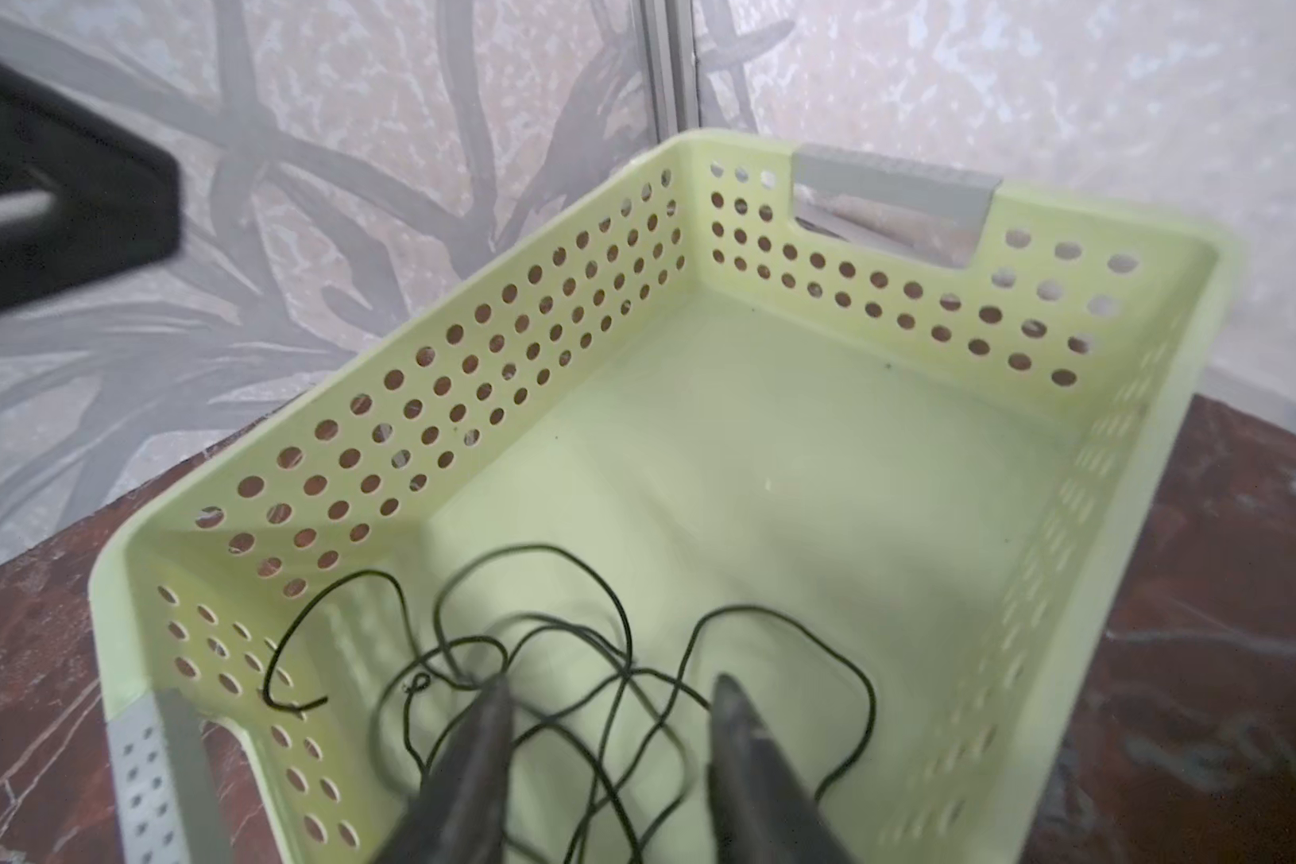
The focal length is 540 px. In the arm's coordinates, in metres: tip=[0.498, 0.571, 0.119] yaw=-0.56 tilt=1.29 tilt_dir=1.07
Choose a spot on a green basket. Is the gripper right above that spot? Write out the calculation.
Green basket: at (800, 421)
Where the gripper would land: (668, 822)
Gap right in the image ≈ 0.074 m
Gap up in the image ≈ 0.132 m
Image right, in the arm's axes = (cos(yaw), sin(yaw)) = (cos(-0.56), sin(-0.56)) = (0.847, -0.531)
Image up, in the arm's axes = (-sin(yaw), cos(yaw)) = (0.531, 0.847)
Move = gap right · image right + gap up · image up = 0.074 · (0.847, -0.531) + 0.132 · (0.531, 0.847) = (0.133, 0.073) m
Target = tip + move = (0.498, 0.571) + (0.133, 0.073) = (0.631, 0.644) m
Length of the move = √(0.133² + 0.073²) = 0.152 m
Lined up (within 0.02 m)? 0.152 ≥ 0.02, so no
